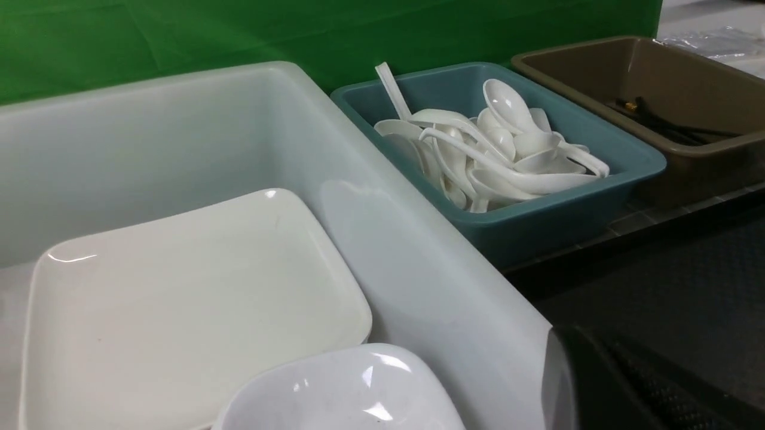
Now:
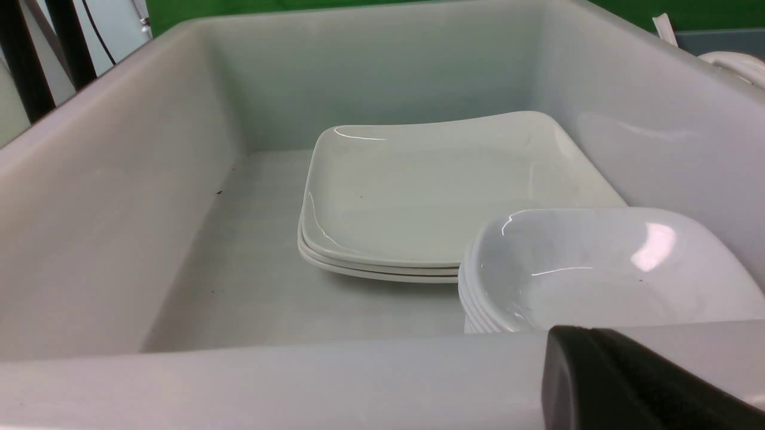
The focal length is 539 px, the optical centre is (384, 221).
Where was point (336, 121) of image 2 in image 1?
[58, 226]
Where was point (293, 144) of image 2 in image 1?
[10, 260]
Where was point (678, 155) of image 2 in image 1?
[397, 269]
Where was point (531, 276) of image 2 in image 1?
out of view
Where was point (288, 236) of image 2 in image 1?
[17, 410]
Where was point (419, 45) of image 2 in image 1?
[139, 133]
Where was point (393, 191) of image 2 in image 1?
[137, 320]
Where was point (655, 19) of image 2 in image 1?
[377, 68]
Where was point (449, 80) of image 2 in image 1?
[184, 163]
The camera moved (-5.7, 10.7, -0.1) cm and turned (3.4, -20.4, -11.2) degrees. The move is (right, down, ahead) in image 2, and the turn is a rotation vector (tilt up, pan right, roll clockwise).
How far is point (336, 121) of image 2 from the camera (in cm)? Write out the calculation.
In image 1: (58, 226)
Lens distortion: small
Without the rotation = (58, 226) rotated by (-3.4, 20.4, 11.2) degrees = (282, 217)
Parallax in y = 217 - 121 = 96 px
Pixels from centre = 217 - 221 = -4 px
Depth = (focal length × move down - pixels from centre × move ahead) / parallax = (539 × 10.7 - (-4) × (-0.1)) / 96 = (5767.3 - 0.4) / 96 = 5766.9 / 96 = 60.1 cm
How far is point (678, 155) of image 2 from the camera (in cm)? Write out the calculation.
In image 1: (397, 269)
Lens distortion: small
Without the rotation = (397, 269) rotated by (-3.4, 20.4, 11.2) degrees = (585, 328)
Parallax in y = 328 - 155 = 173 px
Pixels from centre = 328 - 221 = 107 px
Depth = (focal length × move down - pixels from centre × move ahead) / parallax = (539 × 10.7 - 107 × (-0.1)) / 173 = (5767.3 - (-10.7)) / 173 = 5778 / 173 = 33.4 cm
